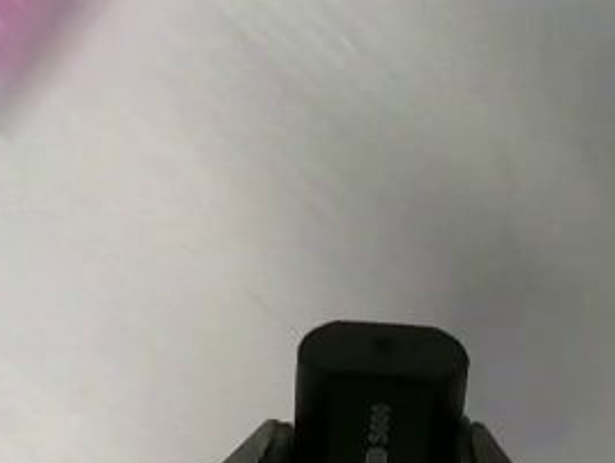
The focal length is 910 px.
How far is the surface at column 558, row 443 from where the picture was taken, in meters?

0.203 m.

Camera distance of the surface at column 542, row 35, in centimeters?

16.6 cm.

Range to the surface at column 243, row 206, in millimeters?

206 mm.

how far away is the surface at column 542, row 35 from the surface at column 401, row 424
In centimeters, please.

8.1 cm.

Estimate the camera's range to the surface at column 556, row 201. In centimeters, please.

17.8 cm.

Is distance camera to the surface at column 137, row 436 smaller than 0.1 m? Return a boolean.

False

